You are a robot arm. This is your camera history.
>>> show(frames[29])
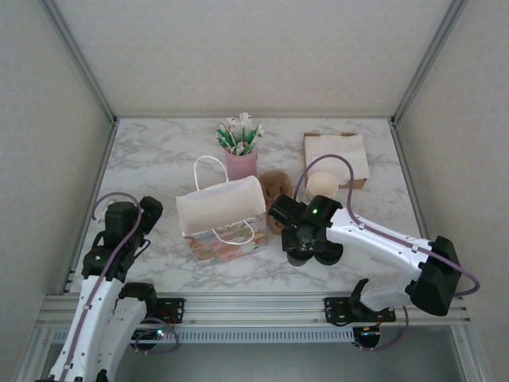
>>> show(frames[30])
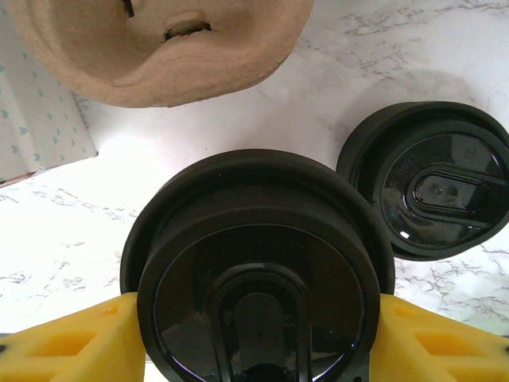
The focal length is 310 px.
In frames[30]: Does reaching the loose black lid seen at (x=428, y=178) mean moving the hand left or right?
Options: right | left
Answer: right
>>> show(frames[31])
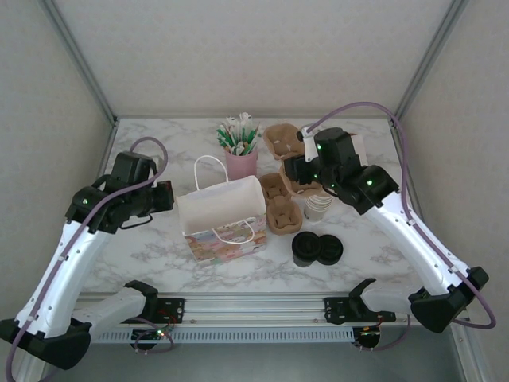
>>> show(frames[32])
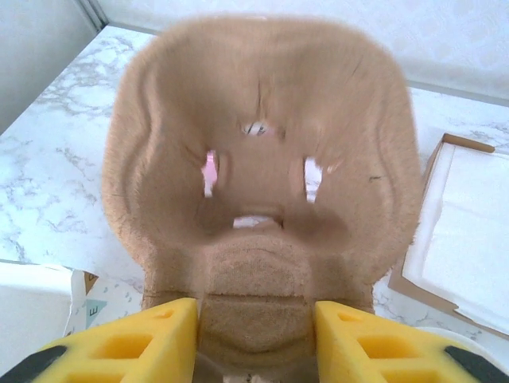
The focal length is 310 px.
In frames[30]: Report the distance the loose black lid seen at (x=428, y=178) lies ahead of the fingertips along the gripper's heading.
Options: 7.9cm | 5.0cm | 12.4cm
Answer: 7.9cm
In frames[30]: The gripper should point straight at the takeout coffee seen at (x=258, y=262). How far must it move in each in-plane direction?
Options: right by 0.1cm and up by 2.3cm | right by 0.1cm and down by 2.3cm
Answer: right by 0.1cm and up by 2.3cm
